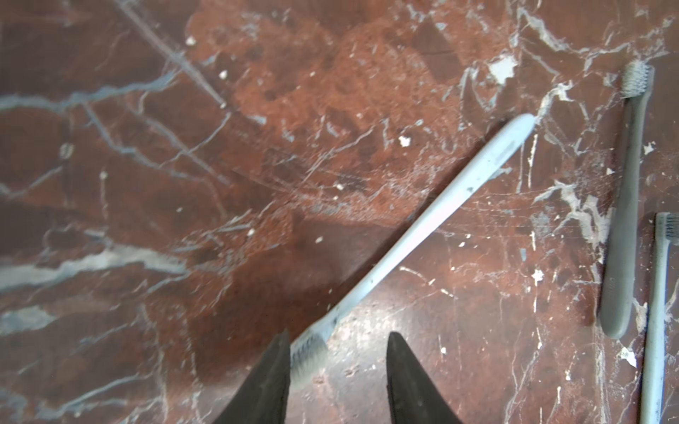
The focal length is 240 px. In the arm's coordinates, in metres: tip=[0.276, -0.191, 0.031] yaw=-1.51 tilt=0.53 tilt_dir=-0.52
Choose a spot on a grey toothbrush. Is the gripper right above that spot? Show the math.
Grey toothbrush: pixel (611, 320)
Where the gripper would land: (324, 319)
Gap right in the picture ~ 0.209 m
Gap up in the picture ~ -0.027 m
Picture right, in the arm's axes = (cos(yaw), sin(yaw)) = (cos(-1.51), sin(-1.51)) = (0.061, -0.998)
Picture up, in the arm's axes = (-sin(yaw), cos(yaw)) = (0.998, 0.061)
Move = gap right * picture right + gap up * picture up = 0.209 * (0.061, -0.998) + (-0.027) * (0.998, 0.061) = (-0.014, -0.210) m
Goal = tip + move = (0.276, -0.191) + (-0.014, -0.210) = (0.262, -0.401) m
Length of the move = sqrt((-0.014)**2 + (-0.210)**2) = 0.210 m
Lined up (within 0.02 m)? 0.210 >= 0.02, so no
